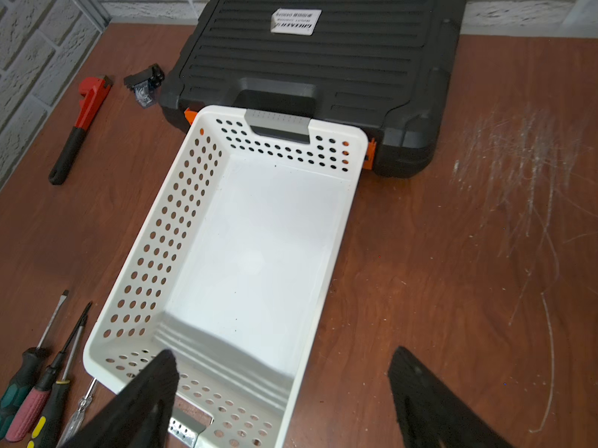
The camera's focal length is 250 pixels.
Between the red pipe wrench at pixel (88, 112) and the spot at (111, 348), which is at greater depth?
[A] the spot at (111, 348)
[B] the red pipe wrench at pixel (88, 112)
B
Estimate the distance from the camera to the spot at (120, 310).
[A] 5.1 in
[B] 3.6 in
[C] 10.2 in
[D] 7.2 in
C
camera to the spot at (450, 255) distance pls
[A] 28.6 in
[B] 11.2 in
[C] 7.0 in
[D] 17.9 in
B
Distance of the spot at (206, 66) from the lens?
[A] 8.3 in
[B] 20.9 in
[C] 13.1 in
C
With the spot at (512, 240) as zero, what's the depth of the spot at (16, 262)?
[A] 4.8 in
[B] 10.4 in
A
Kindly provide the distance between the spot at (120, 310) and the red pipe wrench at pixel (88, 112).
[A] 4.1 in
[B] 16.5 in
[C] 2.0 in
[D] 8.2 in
B
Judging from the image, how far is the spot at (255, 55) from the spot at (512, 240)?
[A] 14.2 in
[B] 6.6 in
A
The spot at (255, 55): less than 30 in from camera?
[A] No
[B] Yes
B
